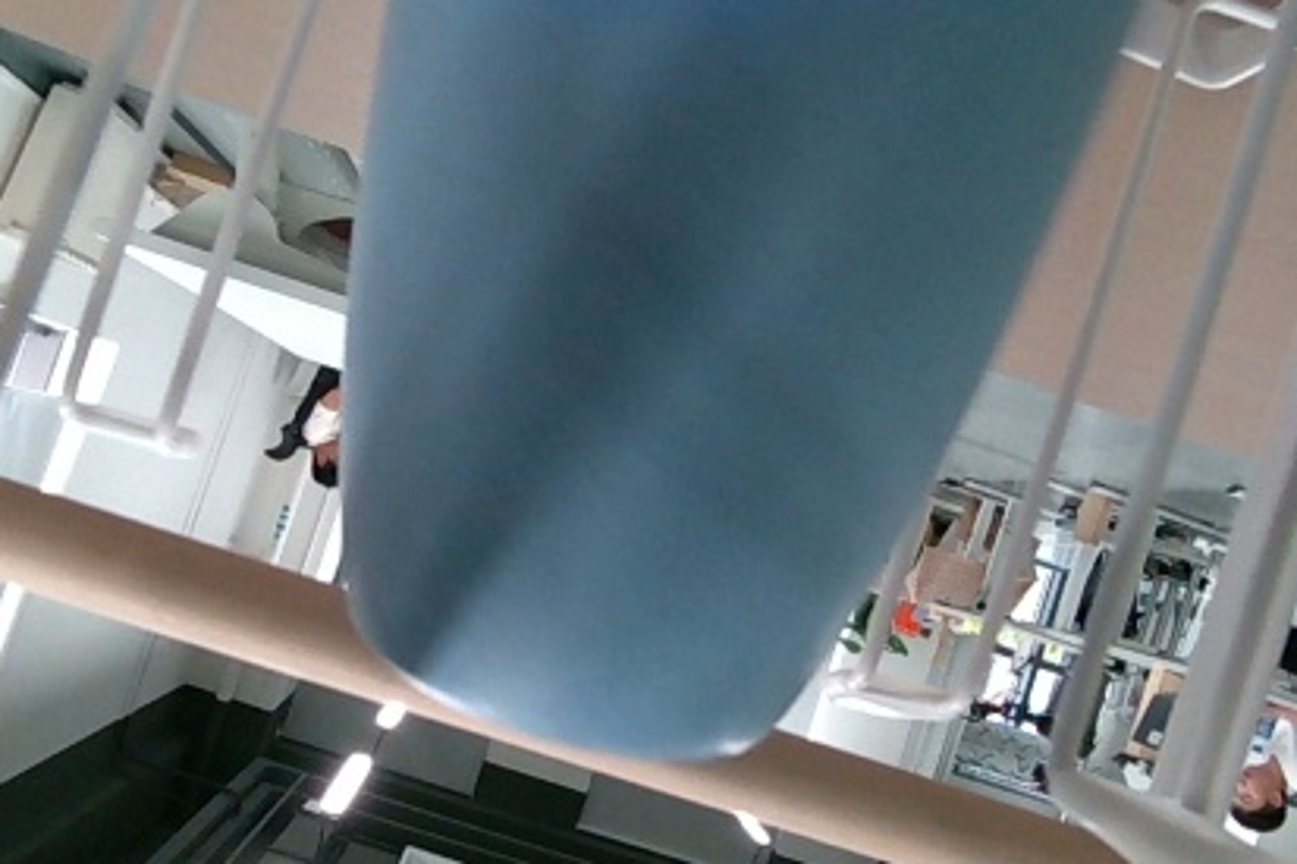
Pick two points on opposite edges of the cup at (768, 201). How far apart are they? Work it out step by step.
True span ≈ 7.1 cm
Endpoints: (367, 131), (1039, 249)
Span in pixels = √((1039 − 367)² + (249 − 131)²) = 682 px
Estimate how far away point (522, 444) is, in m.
0.122
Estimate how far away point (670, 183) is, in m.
0.112
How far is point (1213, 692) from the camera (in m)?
0.150
